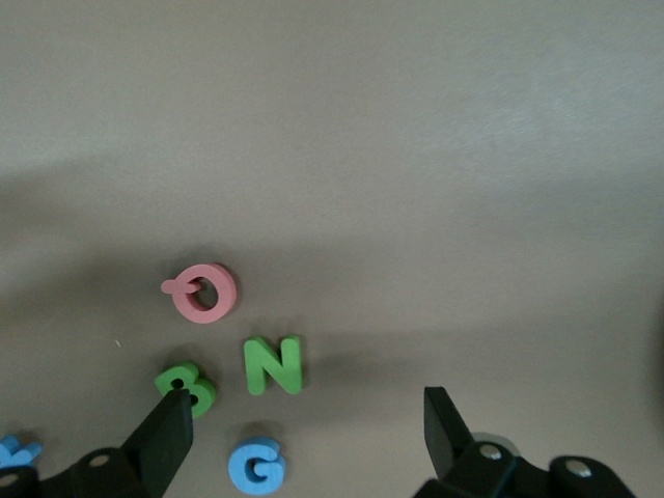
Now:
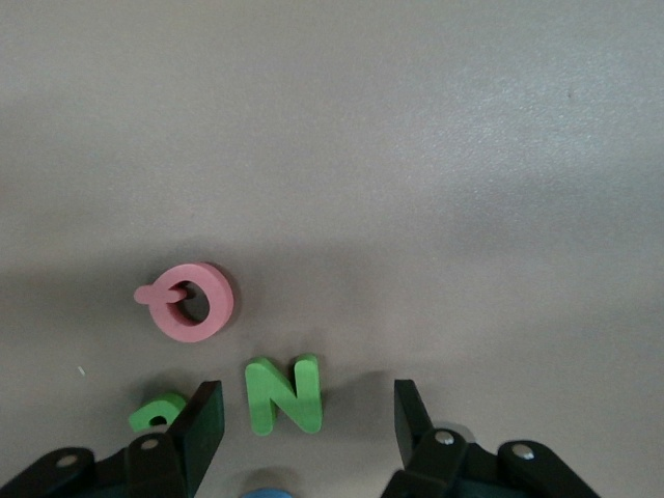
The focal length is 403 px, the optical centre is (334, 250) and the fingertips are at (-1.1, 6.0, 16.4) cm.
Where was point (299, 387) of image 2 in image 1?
[284, 359]
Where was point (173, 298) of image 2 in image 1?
[190, 289]
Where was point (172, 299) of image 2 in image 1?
[190, 290]
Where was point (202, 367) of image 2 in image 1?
[211, 343]
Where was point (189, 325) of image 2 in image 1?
[202, 310]
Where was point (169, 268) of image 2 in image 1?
[188, 266]
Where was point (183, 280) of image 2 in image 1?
[198, 276]
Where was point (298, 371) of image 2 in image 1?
[284, 348]
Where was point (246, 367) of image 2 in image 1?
[245, 343]
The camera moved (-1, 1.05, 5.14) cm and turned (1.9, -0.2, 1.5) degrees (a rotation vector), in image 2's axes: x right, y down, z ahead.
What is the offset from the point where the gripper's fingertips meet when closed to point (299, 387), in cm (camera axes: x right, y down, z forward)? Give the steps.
In image 1: (284, 359)
Lens distortion: small, but the parallax is too slight for a reliable depth
Depth ≈ 16.1 cm
Right of the camera = (x - centre x) · depth / focal length = (299 - 334) · 16.1 / 403 = -1.4 cm
Down from the camera = (y - centre y) · depth / focal length = (387 - 250) · 16.1 / 403 = 5.5 cm
From the fingertips = (right, down, depth) - fingertips = (-1.4, 5.5, 16.1) - (-1.1, 6.0, 16.4) = (-0.3, -0.5, -0.3) cm
Is that point where the fingertips would close? yes
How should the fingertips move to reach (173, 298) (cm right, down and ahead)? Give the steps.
In image 1: (190, 289)
Lens distortion: small
With the camera's turn undone = (190, 289) rotated by (-1.9, 0.2, -1.5) degrees = (192, 306)
Disparity in x = 192 - 173 = 19 px
Pixels from centre = 192 - 334 = -142 px
Depth = (focal length · move right - pixels from centre · move ahead) / disparity = (403 · (-1) - (-142) · 5.14) / 19 = (-403 - (-729.88)) / 19 = 326.88 / 19 = 17.2 cm
Right of the camera = (x - centre x) · depth / focal length = (173 - 334) · 17.2 / 403 = -6.9 cm
Down from the camera = (y - centre y) · depth / focal length = (298 - 250) · 17.2 / 403 = 2.0 cm
From the fingertips = (right, down, depth) - fingertips = (-6.9, 2.0, 17.2) - (-1.1, 6.0, 16.4) = (-5.8, -4.0, 0.8) cm
Is that point where the fingertips would close? no
